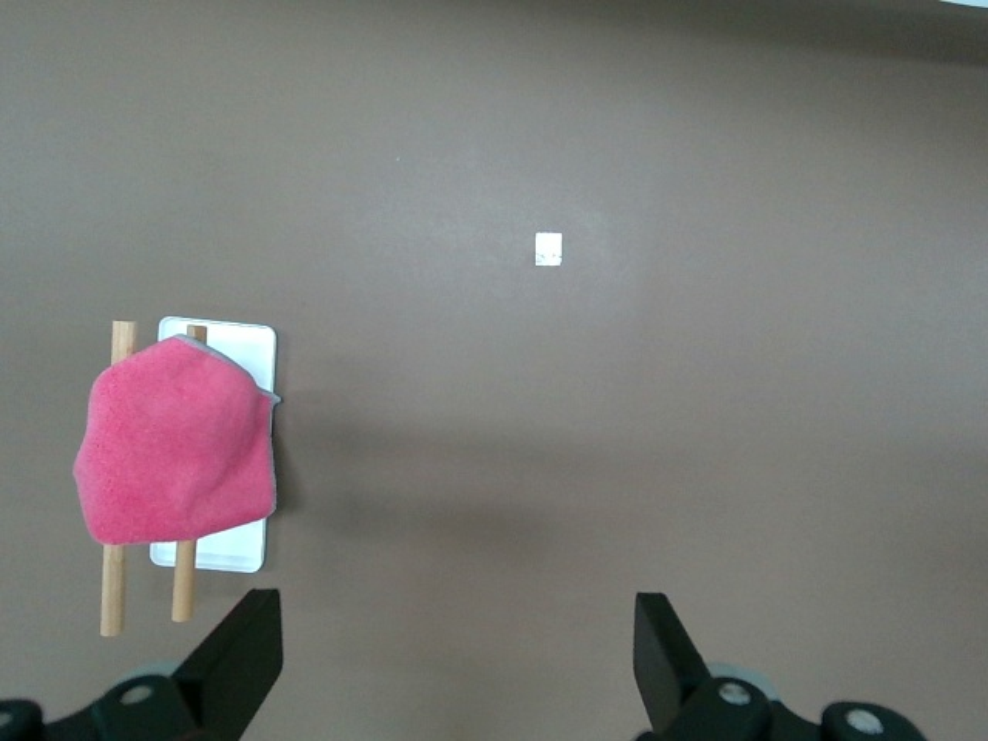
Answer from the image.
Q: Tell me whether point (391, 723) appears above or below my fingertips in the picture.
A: Below
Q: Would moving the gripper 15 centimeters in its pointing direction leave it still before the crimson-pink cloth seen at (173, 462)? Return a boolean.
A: True
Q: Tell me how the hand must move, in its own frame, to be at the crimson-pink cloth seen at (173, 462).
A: Left 23.3 centimeters, down 2.6 centimeters, forward 27.9 centimeters
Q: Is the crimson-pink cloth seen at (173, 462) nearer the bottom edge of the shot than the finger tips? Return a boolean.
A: False
